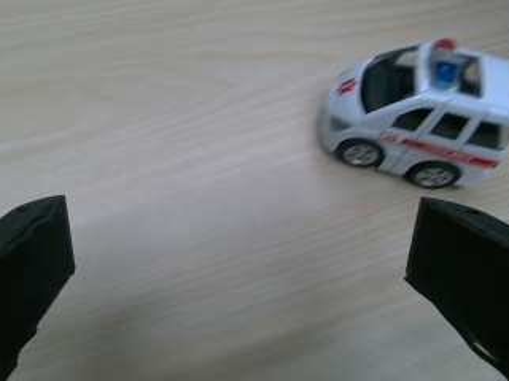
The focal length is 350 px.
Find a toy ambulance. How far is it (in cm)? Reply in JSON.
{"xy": [427, 107], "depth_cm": 11.4}
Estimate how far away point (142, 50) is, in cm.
17.2
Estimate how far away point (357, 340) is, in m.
0.113
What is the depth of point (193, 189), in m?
0.137
